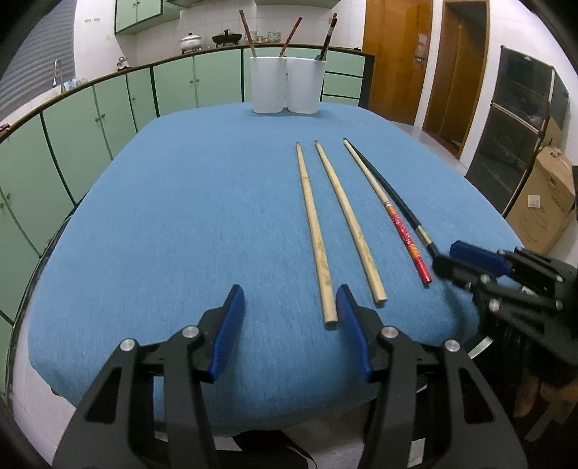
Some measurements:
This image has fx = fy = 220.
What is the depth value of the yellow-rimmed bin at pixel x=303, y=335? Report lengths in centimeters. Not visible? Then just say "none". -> none
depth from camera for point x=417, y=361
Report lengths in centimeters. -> 6.0 cm
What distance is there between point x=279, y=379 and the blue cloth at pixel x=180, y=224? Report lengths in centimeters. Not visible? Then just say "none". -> 13.8 cm
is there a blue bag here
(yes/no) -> no
